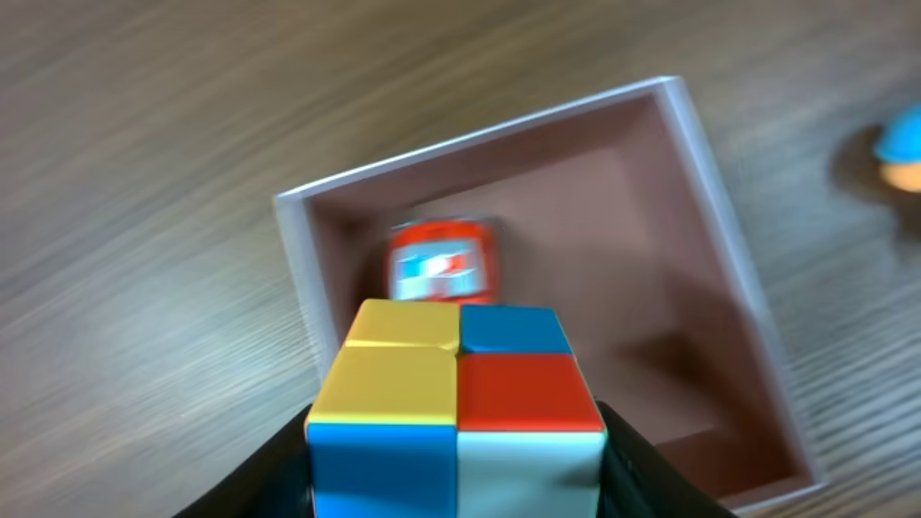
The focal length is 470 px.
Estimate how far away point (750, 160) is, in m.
0.299
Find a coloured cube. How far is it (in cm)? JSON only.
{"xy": [510, 330], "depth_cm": 10.6}
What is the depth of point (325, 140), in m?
0.316
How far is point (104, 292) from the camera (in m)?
0.313
